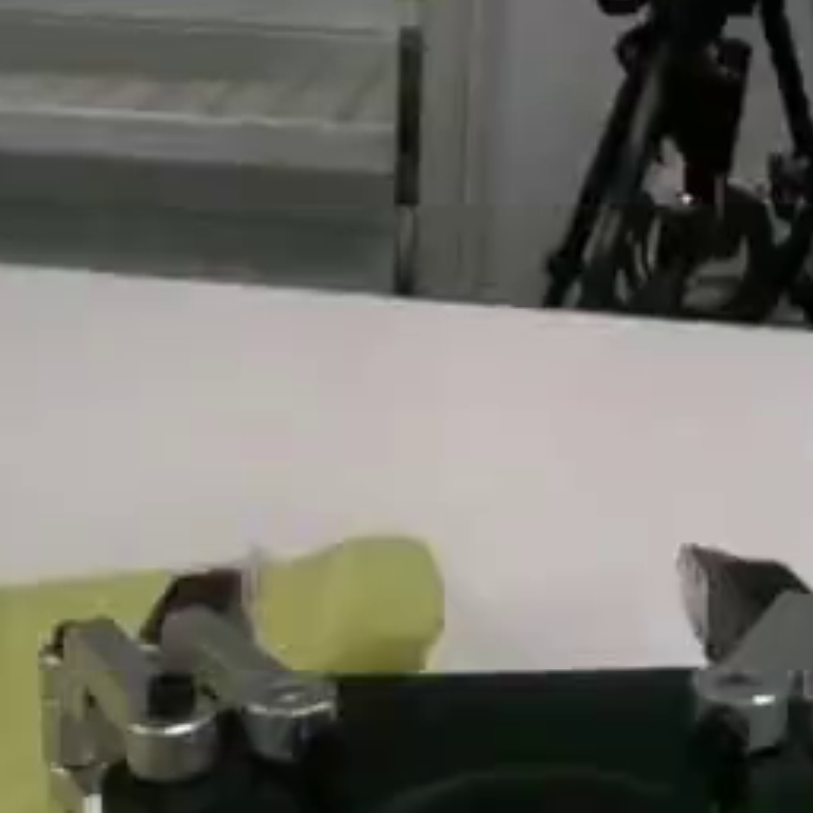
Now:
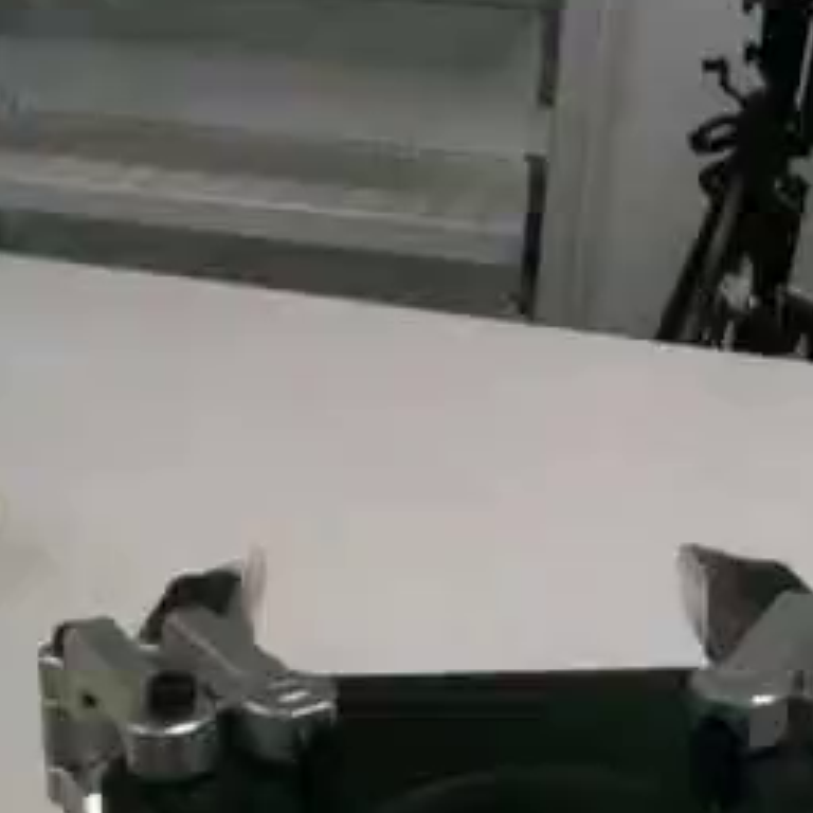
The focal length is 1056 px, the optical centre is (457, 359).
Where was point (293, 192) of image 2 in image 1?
[107, 92]
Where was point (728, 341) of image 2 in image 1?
[653, 249]
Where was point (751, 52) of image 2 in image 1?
out of view
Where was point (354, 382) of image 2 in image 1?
[110, 442]
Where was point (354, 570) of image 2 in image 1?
out of view
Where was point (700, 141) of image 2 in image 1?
out of view
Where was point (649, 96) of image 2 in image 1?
out of view
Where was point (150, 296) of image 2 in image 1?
out of view
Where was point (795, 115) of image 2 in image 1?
out of view
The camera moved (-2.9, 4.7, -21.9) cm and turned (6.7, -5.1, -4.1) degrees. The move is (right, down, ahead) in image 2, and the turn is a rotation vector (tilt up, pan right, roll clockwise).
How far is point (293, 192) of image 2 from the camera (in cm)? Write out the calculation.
In image 1: (107, 92)
Lens distortion: small
With the camera's turn undone = (107, 92) rotated by (-6.7, 5.1, 4.1) degrees = (230, 205)
Disparity in x = 230 - 293 = -63 px
Pixels from centre = 230 - 457 = -227 px
Depth = (focal length * move right - pixels from centre * move ahead) / disparity = (1056 * (-2.9) - (-227) * (-21.9)) / (-63) = (-3062.4 - 4971.3) / (-63) = -8033.7 / (-63) = 127.5 cm
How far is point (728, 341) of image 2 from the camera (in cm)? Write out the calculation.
In image 1: (653, 249)
Lens distortion: small
With the camera's turn undone = (653, 249) rotated by (-6.7, 5.1, 4.1) degrees = (754, 390)
Disparity in y = 390 - 341 = 49 px
Pixels from centre = 390 - 359 = 31 px
Depth = (focal length * move down - pixels from centre * move ahead) / disparity = (1056 * 4.7 - 31 * (-21.9)) / 49 = (4963.2 - (-678.9)) / 49 = 5642.1 / 49 = 115.1 cm
